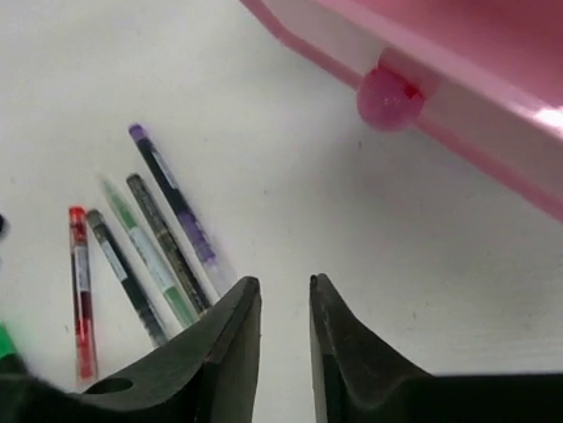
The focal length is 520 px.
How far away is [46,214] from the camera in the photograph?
14.54 inches

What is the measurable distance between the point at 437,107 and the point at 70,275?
0.935 feet

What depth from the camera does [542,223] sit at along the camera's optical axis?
0.229 metres

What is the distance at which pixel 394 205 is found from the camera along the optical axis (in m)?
0.261

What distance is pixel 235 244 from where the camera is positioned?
29.7 cm

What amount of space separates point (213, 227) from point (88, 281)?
0.097 m

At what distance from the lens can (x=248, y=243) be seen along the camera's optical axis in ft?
0.961

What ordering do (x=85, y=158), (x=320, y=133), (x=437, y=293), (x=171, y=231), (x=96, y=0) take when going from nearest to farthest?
(x=437, y=293) → (x=320, y=133) → (x=171, y=231) → (x=85, y=158) → (x=96, y=0)

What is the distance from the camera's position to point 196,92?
0.333 metres

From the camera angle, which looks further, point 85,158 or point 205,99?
point 85,158

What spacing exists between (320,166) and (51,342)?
0.213 metres

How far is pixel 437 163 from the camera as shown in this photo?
0.255 metres

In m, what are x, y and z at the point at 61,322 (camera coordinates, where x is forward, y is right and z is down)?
(0.343, -0.144, 0.073)

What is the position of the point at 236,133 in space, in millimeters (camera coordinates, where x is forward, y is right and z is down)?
(312, -26, -46)

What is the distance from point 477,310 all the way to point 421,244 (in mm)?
40

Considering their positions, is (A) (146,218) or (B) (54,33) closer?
(A) (146,218)

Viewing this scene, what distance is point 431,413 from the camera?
3.6cm

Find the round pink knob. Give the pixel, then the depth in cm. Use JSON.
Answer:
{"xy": [387, 97], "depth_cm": 14.3}
